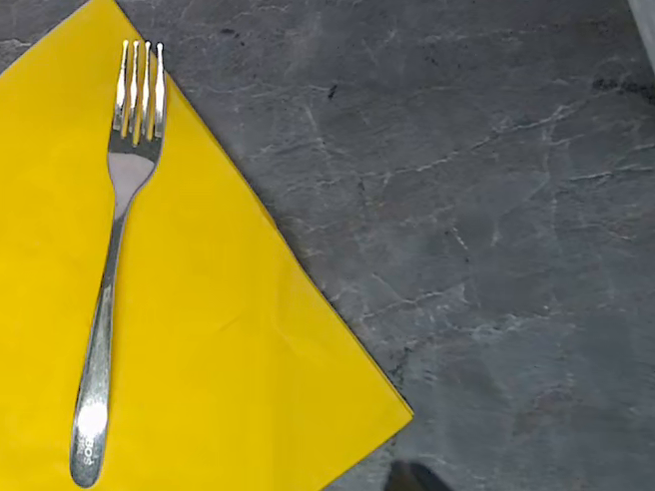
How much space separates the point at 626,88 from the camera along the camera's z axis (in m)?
0.285

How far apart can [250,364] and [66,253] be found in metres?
0.083

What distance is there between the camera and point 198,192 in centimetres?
27.2

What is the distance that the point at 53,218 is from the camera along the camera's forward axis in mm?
268

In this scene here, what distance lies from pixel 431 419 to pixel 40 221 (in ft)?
0.529

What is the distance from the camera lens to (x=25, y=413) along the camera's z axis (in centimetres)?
26.5

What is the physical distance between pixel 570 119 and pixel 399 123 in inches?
2.23

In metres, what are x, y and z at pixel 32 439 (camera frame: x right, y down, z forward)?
(-0.116, 0.075, 0.265)

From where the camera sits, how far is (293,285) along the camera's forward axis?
0.896 feet

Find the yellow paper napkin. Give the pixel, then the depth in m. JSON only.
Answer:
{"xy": [4, 370], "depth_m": 0.264}

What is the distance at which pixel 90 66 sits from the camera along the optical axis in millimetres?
272

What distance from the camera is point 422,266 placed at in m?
0.279

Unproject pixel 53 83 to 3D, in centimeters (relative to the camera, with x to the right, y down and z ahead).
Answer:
(-11.5, -6.4, 27.0)

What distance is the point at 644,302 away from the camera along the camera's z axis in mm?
283

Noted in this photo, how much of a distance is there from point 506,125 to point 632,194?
0.143 feet

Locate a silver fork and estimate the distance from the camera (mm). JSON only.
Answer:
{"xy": [114, 267], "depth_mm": 266}
